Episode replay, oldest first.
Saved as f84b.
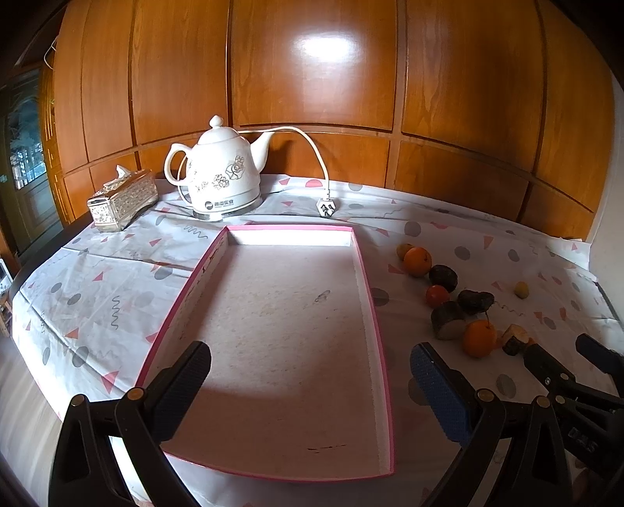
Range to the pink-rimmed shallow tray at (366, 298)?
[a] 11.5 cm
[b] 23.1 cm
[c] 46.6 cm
[b]
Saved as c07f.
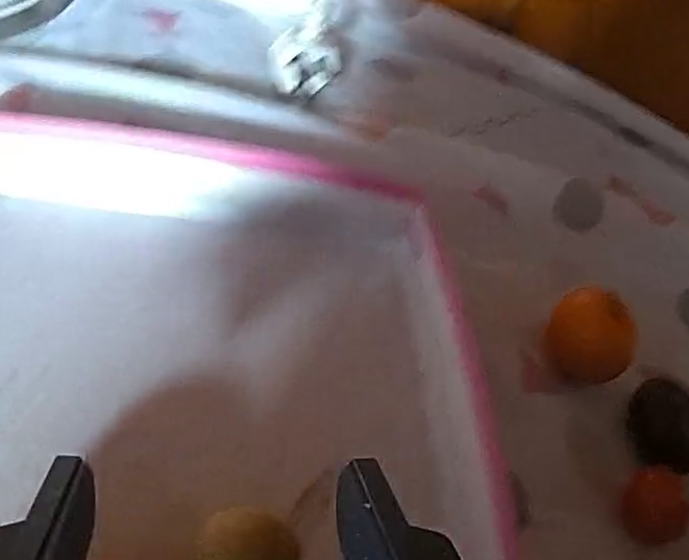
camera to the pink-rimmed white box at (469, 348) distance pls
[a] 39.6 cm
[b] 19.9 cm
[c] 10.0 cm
[b]
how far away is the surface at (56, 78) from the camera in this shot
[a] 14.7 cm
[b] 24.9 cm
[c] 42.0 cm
[b]
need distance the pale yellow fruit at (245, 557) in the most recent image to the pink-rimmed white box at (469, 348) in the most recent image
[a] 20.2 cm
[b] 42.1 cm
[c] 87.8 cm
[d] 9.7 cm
[d]
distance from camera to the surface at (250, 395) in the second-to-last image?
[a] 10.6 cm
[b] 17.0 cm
[b]
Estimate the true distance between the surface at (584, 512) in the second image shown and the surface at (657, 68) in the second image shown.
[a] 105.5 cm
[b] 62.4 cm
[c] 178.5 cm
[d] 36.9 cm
[d]
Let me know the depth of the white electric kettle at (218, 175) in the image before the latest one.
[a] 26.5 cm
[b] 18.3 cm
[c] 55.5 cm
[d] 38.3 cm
[d]
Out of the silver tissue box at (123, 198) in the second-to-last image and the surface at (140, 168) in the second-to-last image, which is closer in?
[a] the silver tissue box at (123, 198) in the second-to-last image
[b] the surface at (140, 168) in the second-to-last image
[a]
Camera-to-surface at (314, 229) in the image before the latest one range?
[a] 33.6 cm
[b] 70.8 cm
[a]
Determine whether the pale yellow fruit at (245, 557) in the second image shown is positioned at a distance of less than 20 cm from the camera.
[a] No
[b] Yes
[b]
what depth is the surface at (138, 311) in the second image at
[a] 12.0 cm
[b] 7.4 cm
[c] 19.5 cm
[c]
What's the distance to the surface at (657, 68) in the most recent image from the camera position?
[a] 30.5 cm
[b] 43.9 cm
[b]
